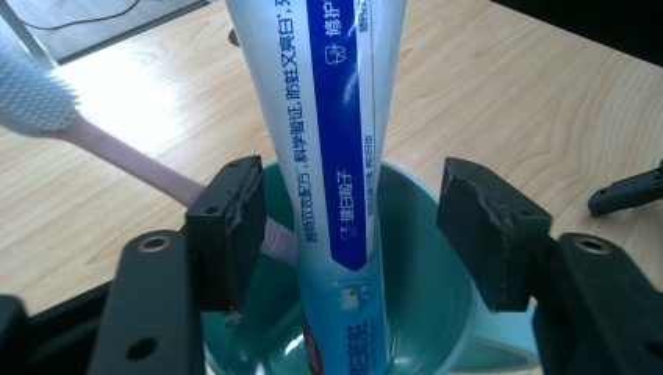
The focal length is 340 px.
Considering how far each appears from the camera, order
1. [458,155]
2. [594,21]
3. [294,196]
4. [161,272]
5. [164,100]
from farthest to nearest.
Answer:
1. [594,21]
2. [164,100]
3. [458,155]
4. [294,196]
5. [161,272]

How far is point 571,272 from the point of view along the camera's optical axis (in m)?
0.061

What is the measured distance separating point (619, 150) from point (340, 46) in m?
0.302

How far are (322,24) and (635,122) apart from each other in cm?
34.5

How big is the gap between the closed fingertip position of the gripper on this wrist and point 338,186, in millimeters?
25

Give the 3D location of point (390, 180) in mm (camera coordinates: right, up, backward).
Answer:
(22, 3, -128)

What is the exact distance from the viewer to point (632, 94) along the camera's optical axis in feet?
1.019

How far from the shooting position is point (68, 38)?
1.349 m

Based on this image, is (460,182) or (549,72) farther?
(549,72)

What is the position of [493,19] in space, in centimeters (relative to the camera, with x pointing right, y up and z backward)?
(18.3, 19.0, -38.0)

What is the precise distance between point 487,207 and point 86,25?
1.829 m

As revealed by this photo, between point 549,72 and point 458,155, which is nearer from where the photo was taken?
point 458,155

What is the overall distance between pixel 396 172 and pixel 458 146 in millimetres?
166

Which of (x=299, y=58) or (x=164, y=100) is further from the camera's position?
(x=164, y=100)

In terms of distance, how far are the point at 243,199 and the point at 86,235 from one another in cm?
19.2

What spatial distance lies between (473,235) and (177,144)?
0.240 m

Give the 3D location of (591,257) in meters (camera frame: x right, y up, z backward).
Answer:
(0.050, -0.013, -0.064)

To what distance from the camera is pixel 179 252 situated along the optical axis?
0.068 metres

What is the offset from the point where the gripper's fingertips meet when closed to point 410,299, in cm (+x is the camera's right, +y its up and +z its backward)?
(2.3, -4.5, -3.0)

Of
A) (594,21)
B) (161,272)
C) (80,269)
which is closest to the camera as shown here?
(161,272)

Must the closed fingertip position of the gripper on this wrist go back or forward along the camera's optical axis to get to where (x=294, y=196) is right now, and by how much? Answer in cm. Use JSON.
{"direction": "back", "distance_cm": 2.4}

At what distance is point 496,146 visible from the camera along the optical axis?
0.883ft

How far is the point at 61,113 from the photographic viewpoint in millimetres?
72

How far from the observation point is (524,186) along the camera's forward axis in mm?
246

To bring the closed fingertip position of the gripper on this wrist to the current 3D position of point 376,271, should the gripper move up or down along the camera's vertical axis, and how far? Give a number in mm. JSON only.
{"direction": "down", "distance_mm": 23}

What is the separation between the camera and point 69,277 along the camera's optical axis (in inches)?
7.85

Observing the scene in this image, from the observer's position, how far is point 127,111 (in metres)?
0.282
